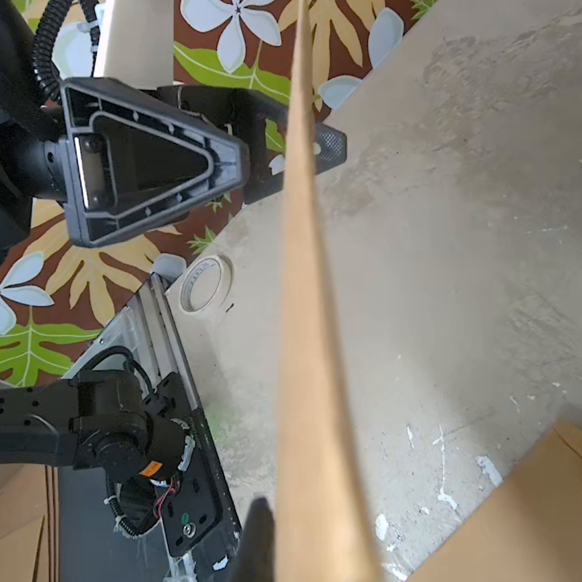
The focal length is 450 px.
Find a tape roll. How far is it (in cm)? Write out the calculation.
Position in the image: (207, 281)
Opposite edges: (205, 256), (205, 313)
Span in pixels = 313 - 256 = 57 px
True span ~ 8.7 cm
Depth = focal length * true span / span in pixels = 450 * 8.7 / 57 = 68.7 cm
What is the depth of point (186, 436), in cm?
53.9
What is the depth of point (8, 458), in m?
0.40
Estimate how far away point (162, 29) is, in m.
0.24
